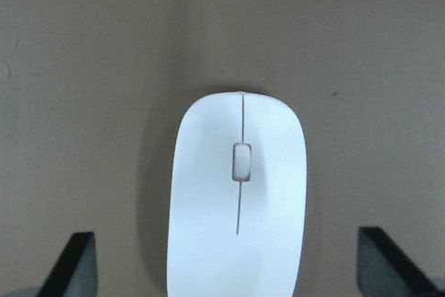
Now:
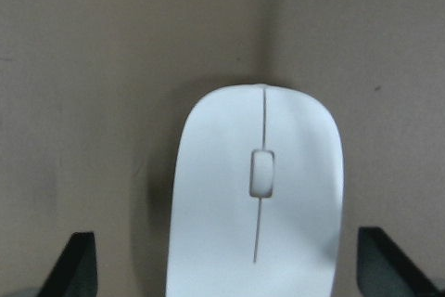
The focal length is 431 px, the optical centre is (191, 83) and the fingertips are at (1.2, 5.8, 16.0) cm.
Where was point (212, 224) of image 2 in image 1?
[203, 203]
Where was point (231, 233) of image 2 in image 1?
[217, 211]
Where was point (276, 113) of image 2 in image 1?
[252, 114]
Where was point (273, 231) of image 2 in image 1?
[252, 208]
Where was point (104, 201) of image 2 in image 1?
[115, 190]
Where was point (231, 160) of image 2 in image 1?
[217, 152]
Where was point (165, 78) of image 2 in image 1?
[164, 88]
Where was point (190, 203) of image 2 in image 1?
[185, 187]
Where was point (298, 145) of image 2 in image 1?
[270, 139]
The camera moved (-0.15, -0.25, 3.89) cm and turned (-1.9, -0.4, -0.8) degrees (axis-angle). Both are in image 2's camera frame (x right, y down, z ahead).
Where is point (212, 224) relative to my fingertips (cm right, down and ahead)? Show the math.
In image 1: (203, 203)
Lens distortion: small
Corrected for the turn = (203, 203) rotated by (1.9, 0.4, 0.8) degrees = (204, 188)
Shift in y = 188 - 224 = -36 px
Pixels from centre = 188 - 83 = 105 px
Depth = (focal length · move down - pixels from centre · move ahead) / shift = (431 · (-0.25) - 105 · 3.89) / (-36) = (-107.75 - 408.45) / (-36) = -516.2 / (-36) = 14.3 cm
Right of the camera = (x - centre x) · depth / focal length = (212 - 191) · 14.3 / 431 = 0.7 cm
Down from the camera = (y - centre y) · depth / focal length = (224 - 83) · 14.3 / 431 = 4.7 cm
Offset = (right, down, depth) - fingertips = (0.7, 4.7, 14.3) - (1.2, 5.8, 16.0) = (-0.5, -1.1, -1.7) cm
If I closed now, would that point be between the fingertips? maybe
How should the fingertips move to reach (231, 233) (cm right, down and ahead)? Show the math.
In image 1: (217, 211)
Lens distortion: small
Corrected for the turn = (217, 211) rotated by (1.9, 0.4, 0.8) degrees = (218, 196)
Shift in y = 196 - 233 = -37 px
Pixels from centre = 196 - 83 = 113 px
Depth = (focal length · move down - pixels from centre · move ahead) / shift = (431 · (-0.25) - 113 · 3.89) / (-37) = (-107.75 - 439.57) / (-37) = -547.32 / (-37) = 14.8 cm
Right of the camera = (x - centre x) · depth / focal length = (231 - 191) · 14.8 / 431 = 1.4 cm
Down from the camera = (y - centre y) · depth / focal length = (233 - 83) · 14.8 / 431 = 5.2 cm
Offset = (right, down, depth) - fingertips = (1.4, 5.2, 14.8) - (1.2, 5.8, 16.0) = (0.2, -0.6, -1.2) cm
If I closed now, would that point be between the fingertips? yes
